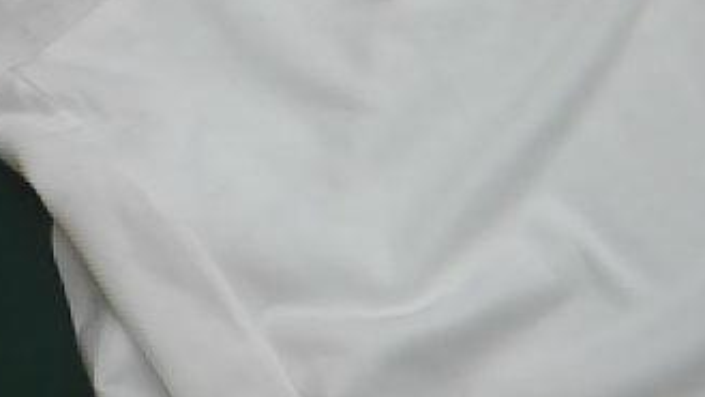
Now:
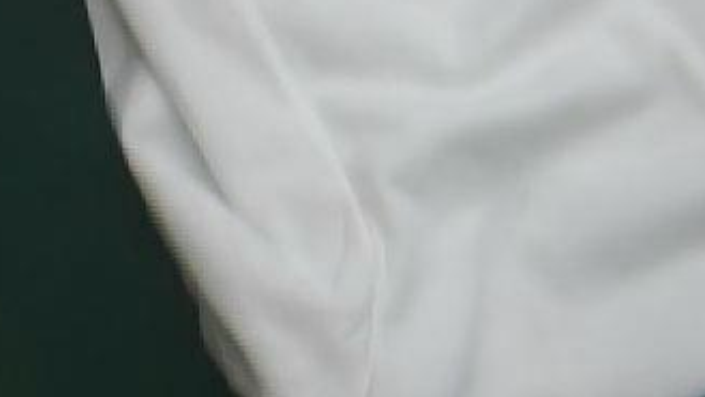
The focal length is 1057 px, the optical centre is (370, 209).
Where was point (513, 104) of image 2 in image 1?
[447, 313]
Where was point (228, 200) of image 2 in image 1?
out of view
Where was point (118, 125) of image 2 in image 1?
[90, 367]
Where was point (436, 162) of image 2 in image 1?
[382, 375]
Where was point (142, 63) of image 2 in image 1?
[108, 310]
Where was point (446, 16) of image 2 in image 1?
[380, 235]
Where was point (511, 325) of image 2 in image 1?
out of view
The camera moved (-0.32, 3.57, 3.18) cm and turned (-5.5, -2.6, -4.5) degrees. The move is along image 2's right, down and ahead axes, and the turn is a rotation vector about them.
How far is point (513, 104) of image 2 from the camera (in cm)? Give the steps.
Same point in image 1: (447, 313)
Lens distortion: small
With the camera's turn undone = (447, 313) rotated by (5.5, 2.6, 4.5) degrees = (490, 219)
Disparity in y = 219 - 104 = 115 px
Pixels from centre = 219 - 209 = 10 px
Depth = (focal length * move down - pixels from centre * move ahead) / disparity = (1057 * 3.57 - 10 * 3.18) / 115 = (3773.49 - 31.8) / 115 = 3741.69 / 115 = 32.5 cm
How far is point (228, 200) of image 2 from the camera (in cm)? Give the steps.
Same point in image 1: out of view, so can't triangulate
Estimated depth ≈ 29.7 cm
